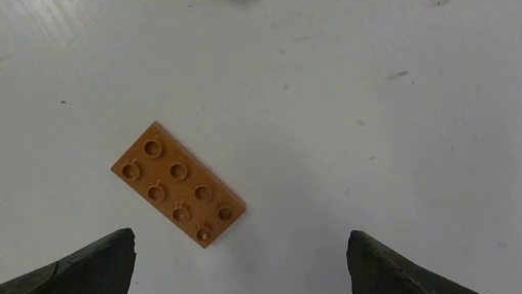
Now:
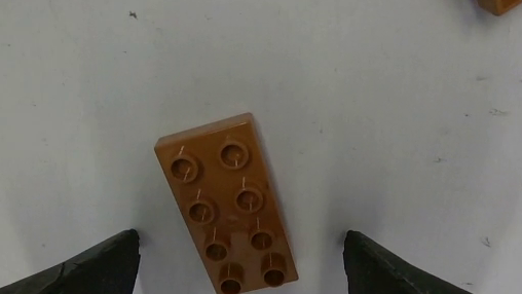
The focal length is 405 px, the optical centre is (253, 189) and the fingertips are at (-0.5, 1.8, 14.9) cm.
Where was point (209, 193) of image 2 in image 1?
[153, 179]
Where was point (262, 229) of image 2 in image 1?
[199, 185]
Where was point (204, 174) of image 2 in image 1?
[143, 168]
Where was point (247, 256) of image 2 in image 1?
[203, 209]
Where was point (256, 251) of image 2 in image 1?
[208, 204]
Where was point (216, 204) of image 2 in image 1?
[161, 183]
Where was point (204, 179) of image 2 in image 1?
[145, 171]
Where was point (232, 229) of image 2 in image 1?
[183, 196]
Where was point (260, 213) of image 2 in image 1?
[190, 176]
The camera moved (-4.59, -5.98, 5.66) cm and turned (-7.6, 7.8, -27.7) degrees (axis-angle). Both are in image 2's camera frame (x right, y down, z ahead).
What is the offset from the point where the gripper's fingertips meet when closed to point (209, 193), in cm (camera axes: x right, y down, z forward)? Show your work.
Same point in image 1: (153, 179)
Lens distortion: small
Without the rotation = (153, 179) rotated by (7.6, -7.8, 27.7) degrees = (122, 63)
Shift in y = 63 - 193 = -130 px
Pixels from centre = 63 - 189 = -126 px
Depth = (focal length · move down - pixels from centre · move ahead) / shift = (405 · (-5.98) - (-126) · 5.66) / (-130) = (-2421.9 - (-713.16)) / (-130) = -1708.74 / (-130) = 13.1 cm
Right of the camera = (x - centre x) · depth / focal length = (209 - 253) · 13.1 / 405 = -1.4 cm
Down from the camera = (y - centre y) · depth / focal length = (193 - 189) · 13.1 / 405 = 0.1 cm
Offset = (right, down, depth) - fingertips = (-1.4, 0.1, 13.1) - (-0.5, 1.8, 14.9) = (-0.9, -1.7, -1.8) cm
Between the fingers? no
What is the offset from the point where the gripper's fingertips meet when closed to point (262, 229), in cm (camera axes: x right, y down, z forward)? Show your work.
Same point in image 1: (199, 185)
Lens distortion: small
Without the rotation = (199, 185) rotated by (7.6, -7.8, 27.7) degrees = (164, 93)
Shift in y = 93 - 229 = -136 px
Pixels from centre = 93 - 189 = -96 px
Depth = (focal length · move down - pixels from centre · move ahead) / shift = (405 · (-5.98) - (-96) · 5.66) / (-136) = (-2421.9 - (-543.36)) / (-136) = -1878.54 / (-136) = 13.8 cm
Right of the camera = (x - centre x) · depth / focal length = (262 - 253) · 13.8 / 405 = 0.3 cm
Down from the camera = (y - centre y) · depth / focal length = (229 - 189) · 13.8 / 405 = 1.4 cm
Offset = (right, down, depth) - fingertips = (0.3, 1.4, 13.8) - (-0.5, 1.8, 14.9) = (0.8, -0.4, -1.1) cm
Between the fingers? maybe
